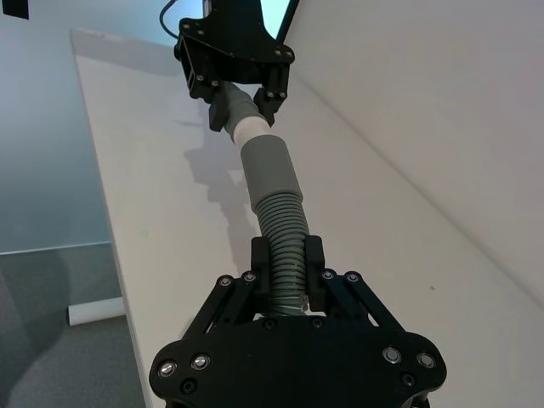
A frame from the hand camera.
Which object lies further away from the lens, the spot at (54, 259) or the spot at (359, 64)?
=> spot at (54, 259)
which one is more distant the spot at (283, 253) or the spot at (161, 74)
=> spot at (161, 74)
What's the straight distance from the spot at (38, 22) over to the spot at (359, 64), in m? Digits only.
=> 0.646
